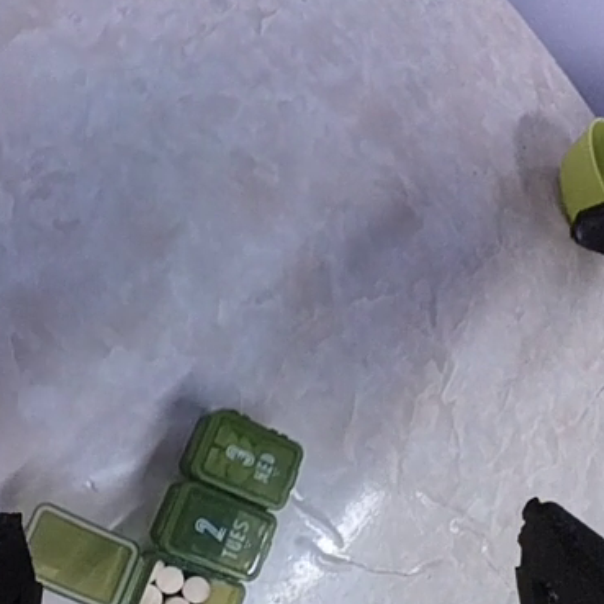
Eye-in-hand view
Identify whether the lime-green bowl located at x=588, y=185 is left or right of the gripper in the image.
Right.
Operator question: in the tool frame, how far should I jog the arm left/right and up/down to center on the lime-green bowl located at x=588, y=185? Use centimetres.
You'd move 23.1 centimetres right and 2.7 centimetres down.
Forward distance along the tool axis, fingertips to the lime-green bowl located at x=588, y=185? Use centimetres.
29.5 centimetres or so.
